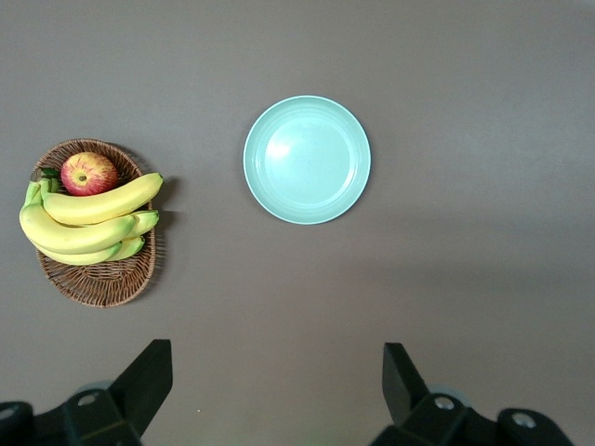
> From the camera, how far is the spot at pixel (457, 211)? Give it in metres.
The spot at pixel (457, 211) is at a depth of 0.586 m.
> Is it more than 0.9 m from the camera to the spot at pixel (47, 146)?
no
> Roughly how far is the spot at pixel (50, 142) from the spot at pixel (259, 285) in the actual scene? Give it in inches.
distance from the spot at pixel (50, 142) to the spot at pixel (259, 285) is roughly 16.6 in
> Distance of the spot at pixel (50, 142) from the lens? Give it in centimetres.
The spot at pixel (50, 142) lies at roughly 59.3 cm from the camera.
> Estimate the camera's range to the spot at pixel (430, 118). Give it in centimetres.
In camera coordinates, the spot at pixel (430, 118) has a depth of 56.5 cm.
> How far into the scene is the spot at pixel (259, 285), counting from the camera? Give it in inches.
In this image, the depth of the spot at pixel (259, 285) is roughly 24.4 in.
